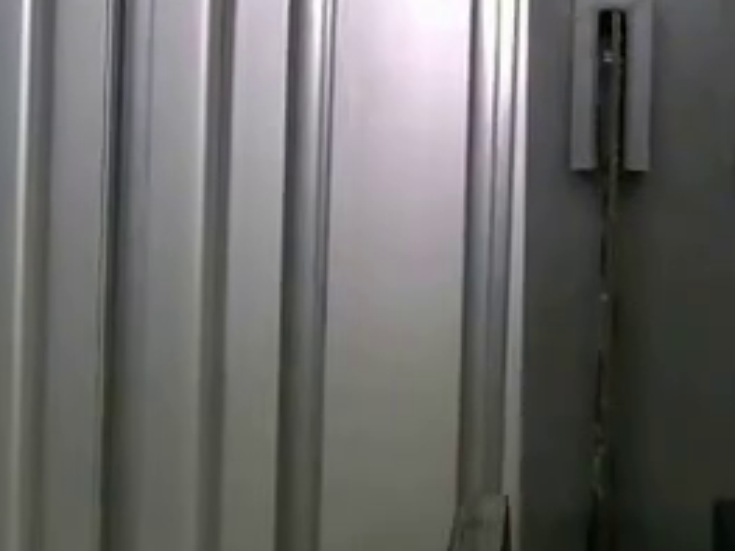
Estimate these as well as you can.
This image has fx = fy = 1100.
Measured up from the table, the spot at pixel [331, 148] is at 0 centimetres.
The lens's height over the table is 24 centimetres.
